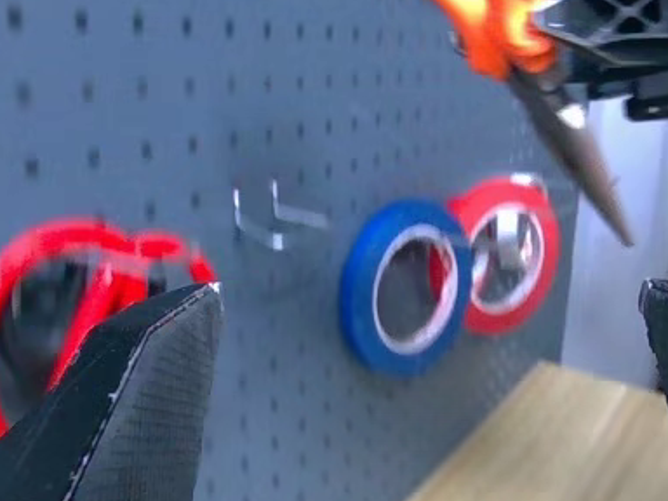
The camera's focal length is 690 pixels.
**Which is further into the scene, the spot at pixel (521, 13) or the spot at pixel (263, 42)?**
the spot at pixel (263, 42)

**For this image, determine the depth of the spot at pixel (343, 407). (in millimetres)**
roughly 427 mm

**Give the depth of the spot at pixel (237, 134) relative to the camera. (in millimetres)**
roughly 321 mm

**how far is the spot at pixel (343, 407) from the spot at pixel (263, 42) in real life
(in millimetres)**
roughly 225 mm

**How far off is the spot at pixel (110, 491) from whoever took this picture? (in millimetres)**
roughly 67 mm

